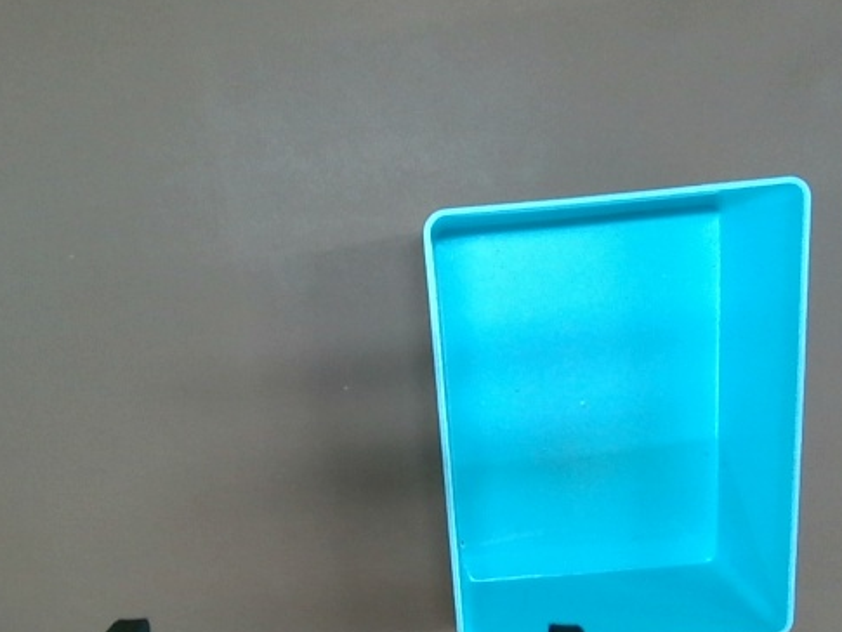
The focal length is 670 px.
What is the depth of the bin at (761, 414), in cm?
47.9
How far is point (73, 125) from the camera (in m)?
0.50
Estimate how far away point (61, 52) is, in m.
0.49
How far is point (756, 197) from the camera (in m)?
0.45
